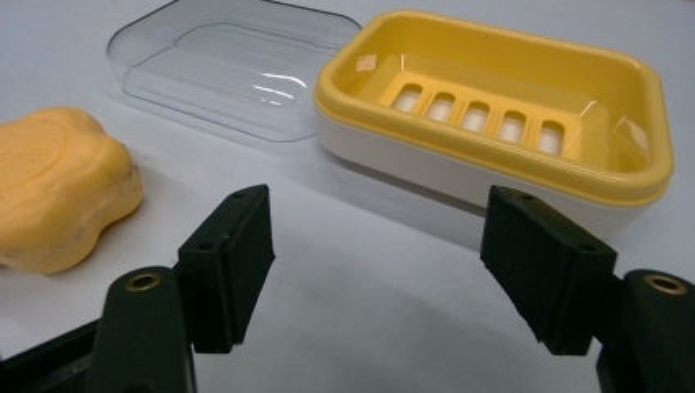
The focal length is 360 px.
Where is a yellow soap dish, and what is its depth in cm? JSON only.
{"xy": [492, 36], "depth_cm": 17.2}
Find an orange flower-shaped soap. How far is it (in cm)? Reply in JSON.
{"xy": [58, 184], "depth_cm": 11.2}
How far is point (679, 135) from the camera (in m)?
0.180
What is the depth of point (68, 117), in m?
0.133
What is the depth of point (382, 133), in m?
0.131
